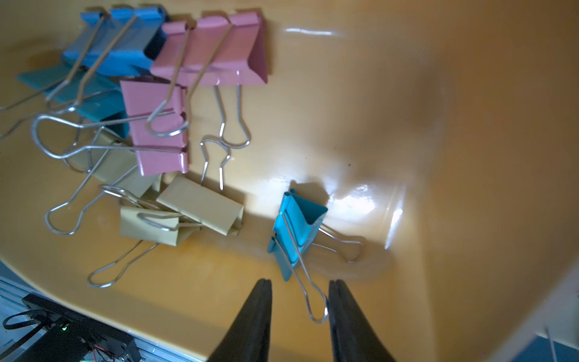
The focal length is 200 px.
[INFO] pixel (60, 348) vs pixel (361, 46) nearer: pixel (361, 46)
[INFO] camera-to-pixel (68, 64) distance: 0.12 m
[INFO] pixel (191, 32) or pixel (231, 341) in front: pixel (231, 341)
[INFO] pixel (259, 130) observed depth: 0.12 m
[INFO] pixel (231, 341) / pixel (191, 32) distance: 0.12 m
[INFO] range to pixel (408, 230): 0.11 m
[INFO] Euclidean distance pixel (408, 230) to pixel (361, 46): 0.09 m
